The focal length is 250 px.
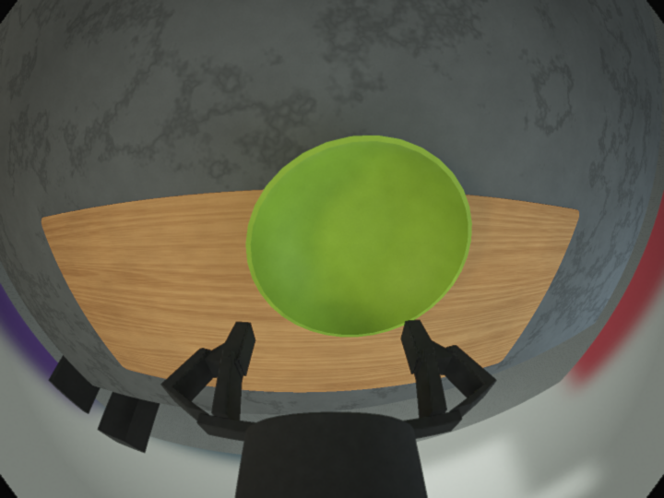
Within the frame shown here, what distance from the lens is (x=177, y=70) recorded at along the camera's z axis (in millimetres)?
116

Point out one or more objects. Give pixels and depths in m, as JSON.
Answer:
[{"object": "bowl", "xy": [359, 236], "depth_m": 0.186}]

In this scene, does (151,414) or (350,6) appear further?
(151,414)

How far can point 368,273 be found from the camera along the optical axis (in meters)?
0.203

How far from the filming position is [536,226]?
0.197 m

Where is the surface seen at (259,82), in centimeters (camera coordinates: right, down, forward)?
(-4.6, -10.6, 13.0)

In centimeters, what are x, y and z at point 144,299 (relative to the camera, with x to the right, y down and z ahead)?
(-20.1, 5.4, 21.1)

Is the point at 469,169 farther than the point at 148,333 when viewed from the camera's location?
No

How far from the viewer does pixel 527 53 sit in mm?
113

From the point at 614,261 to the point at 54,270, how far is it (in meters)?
0.913

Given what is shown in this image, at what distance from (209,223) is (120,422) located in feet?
8.624

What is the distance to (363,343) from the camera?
258mm

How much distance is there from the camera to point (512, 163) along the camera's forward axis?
0.540 ft

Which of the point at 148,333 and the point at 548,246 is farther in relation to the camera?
the point at 148,333

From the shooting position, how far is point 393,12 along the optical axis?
0.107 metres

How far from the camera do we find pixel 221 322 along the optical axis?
0.230 metres

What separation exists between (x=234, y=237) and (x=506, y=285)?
0.284 m

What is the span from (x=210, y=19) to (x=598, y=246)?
527 millimetres
